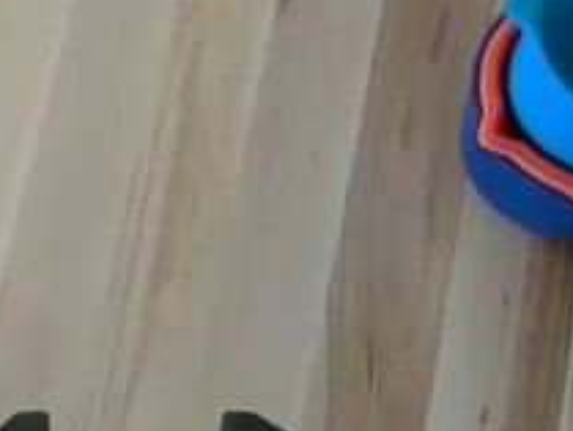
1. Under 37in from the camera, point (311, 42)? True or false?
true
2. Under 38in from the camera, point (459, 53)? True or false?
true
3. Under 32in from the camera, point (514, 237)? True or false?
true
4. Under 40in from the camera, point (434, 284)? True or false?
true
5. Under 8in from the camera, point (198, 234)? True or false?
false
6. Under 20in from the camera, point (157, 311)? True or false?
true
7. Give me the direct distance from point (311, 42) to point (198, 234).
3.8in
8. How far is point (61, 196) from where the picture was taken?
14.8in
